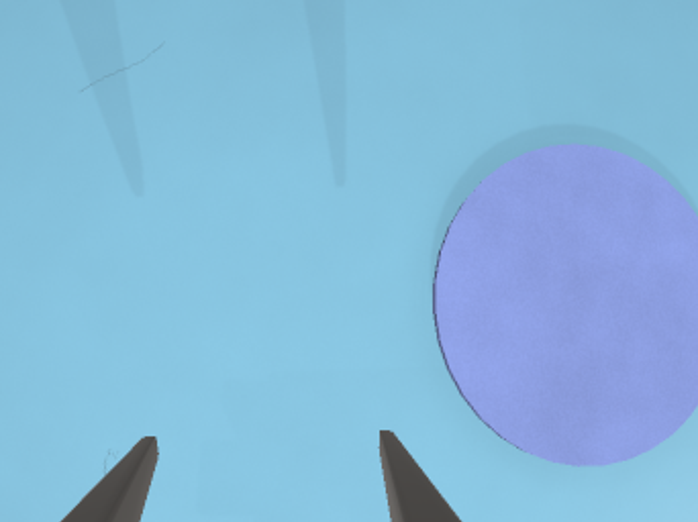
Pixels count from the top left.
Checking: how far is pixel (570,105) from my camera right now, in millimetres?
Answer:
193 mm
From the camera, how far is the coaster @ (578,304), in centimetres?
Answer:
17.8 cm
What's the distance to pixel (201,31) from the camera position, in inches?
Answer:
7.5 in
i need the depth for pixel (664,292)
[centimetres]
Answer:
18.1 cm
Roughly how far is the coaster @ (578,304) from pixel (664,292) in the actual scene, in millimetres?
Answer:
29 mm
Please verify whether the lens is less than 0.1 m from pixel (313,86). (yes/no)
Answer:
no
